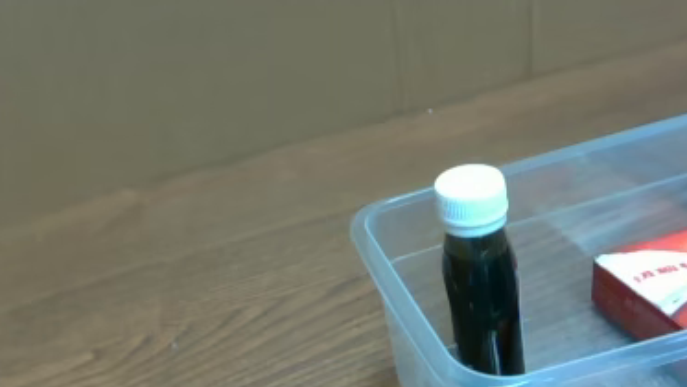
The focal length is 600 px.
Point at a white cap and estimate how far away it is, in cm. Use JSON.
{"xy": [470, 185], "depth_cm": 25.7}
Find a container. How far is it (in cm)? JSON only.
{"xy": [641, 183], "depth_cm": 30.3}
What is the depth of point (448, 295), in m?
0.276
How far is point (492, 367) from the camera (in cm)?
27.8
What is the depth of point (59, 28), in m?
0.537
